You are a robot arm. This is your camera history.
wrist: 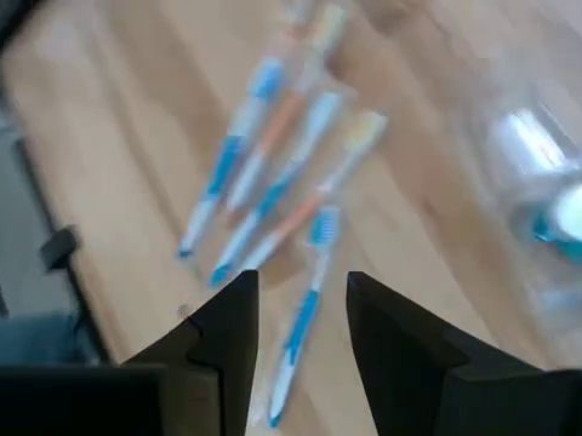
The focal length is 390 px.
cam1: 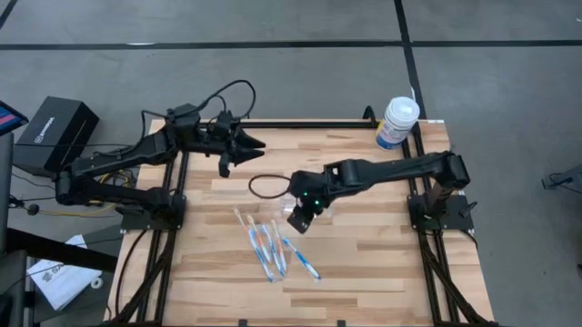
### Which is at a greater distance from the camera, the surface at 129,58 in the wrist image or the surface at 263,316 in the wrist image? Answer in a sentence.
Between the surface at 129,58 in the wrist image and the surface at 263,316 in the wrist image, the one lying at greater depth is the surface at 129,58 in the wrist image.

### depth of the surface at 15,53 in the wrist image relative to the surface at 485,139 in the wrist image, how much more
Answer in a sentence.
Seen from the camera, the surface at 15,53 in the wrist image lies further off than the surface at 485,139 in the wrist image by about 17.6 cm.

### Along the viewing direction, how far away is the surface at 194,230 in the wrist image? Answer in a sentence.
The surface at 194,230 in the wrist image appears at a camera distance of 33.5 cm.

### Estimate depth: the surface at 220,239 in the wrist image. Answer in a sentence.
The z-distance from the camera to the surface at 220,239 in the wrist image is 33.1 cm.

